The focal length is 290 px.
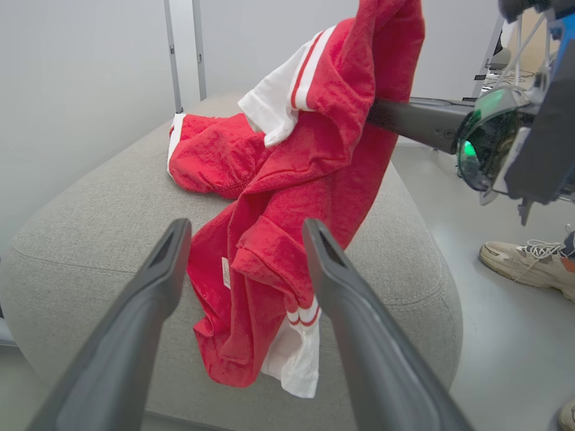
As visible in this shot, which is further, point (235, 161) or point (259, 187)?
point (235, 161)

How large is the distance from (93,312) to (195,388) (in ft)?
0.452

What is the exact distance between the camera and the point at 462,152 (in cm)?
16.3

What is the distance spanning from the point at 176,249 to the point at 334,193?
12.8 centimetres

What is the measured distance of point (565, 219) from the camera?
104.7 cm

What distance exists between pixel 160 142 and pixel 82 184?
165 mm

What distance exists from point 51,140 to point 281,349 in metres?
0.740

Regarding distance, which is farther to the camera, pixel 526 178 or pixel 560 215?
pixel 560 215

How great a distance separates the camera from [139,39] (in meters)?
0.947

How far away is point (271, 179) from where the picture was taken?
0.184 metres

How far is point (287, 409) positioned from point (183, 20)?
1428mm

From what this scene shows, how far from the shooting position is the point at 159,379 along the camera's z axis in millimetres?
315

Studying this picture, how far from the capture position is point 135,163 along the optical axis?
1.456 feet

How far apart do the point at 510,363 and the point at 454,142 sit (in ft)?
2.028

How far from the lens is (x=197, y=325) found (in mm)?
257

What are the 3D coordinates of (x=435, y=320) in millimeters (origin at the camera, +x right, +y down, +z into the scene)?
(133, 95, 281)

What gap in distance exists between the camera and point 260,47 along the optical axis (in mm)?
1208

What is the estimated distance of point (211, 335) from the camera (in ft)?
0.801

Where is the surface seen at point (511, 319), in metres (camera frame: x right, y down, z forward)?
(0.481, 0.224, 0.673)

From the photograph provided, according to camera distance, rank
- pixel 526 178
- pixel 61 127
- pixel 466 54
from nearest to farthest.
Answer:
pixel 526 178
pixel 61 127
pixel 466 54

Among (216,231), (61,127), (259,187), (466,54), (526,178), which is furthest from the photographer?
(466,54)

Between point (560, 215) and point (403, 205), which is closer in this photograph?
point (403, 205)

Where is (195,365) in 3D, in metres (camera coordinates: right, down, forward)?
(-0.094, 0.154, 0.294)
